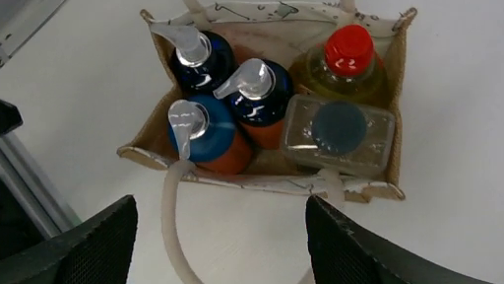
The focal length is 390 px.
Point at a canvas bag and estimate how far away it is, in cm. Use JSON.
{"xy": [276, 32], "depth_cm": 33.6}
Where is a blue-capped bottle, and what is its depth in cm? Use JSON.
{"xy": [202, 59], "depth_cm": 29.1}
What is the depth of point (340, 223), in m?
0.113
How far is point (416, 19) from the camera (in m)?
0.429
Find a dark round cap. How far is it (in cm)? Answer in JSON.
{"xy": [340, 125], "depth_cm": 24.9}
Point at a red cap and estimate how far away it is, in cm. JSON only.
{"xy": [348, 49], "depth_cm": 23.2}
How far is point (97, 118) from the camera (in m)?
0.480
